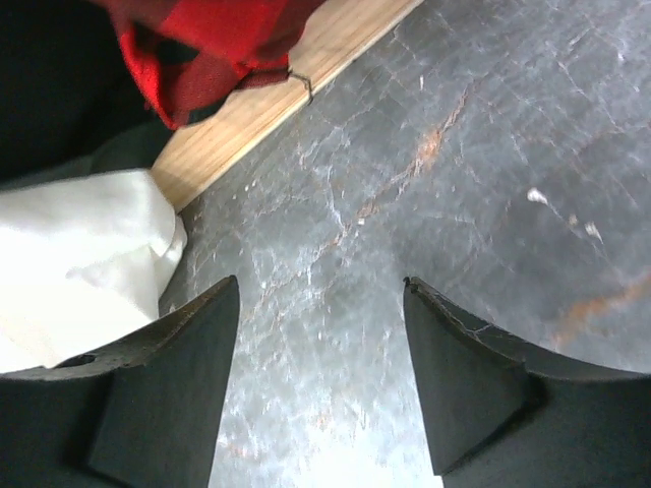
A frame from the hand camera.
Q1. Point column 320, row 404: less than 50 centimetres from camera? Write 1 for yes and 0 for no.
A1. 1

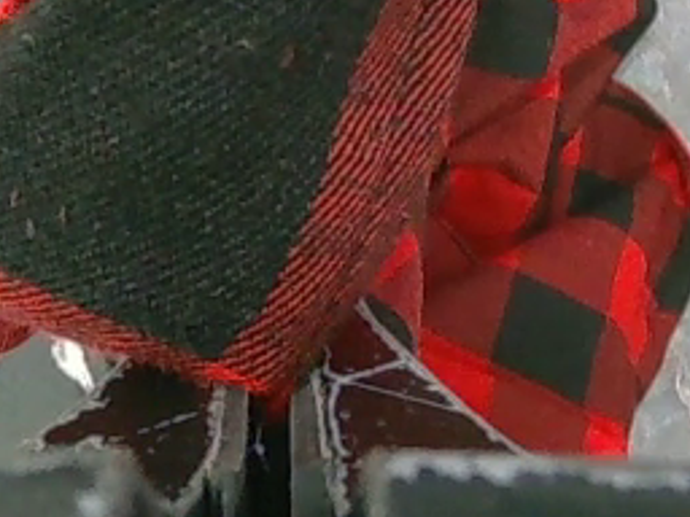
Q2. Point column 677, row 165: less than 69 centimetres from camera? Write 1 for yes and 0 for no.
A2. 1

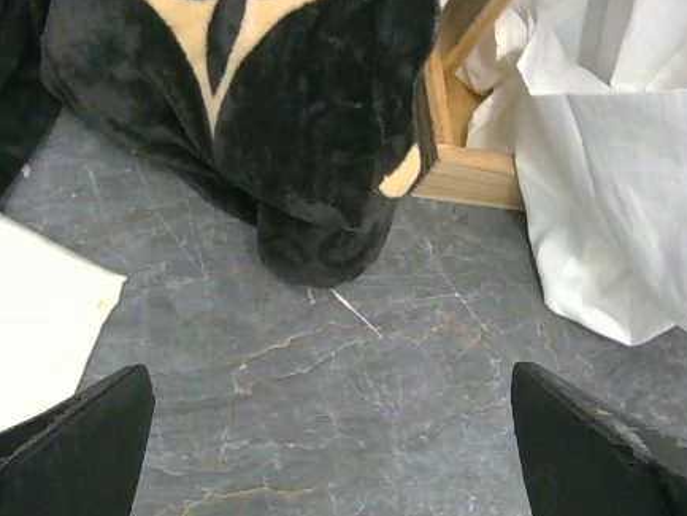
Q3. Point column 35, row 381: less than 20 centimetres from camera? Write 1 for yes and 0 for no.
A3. 0

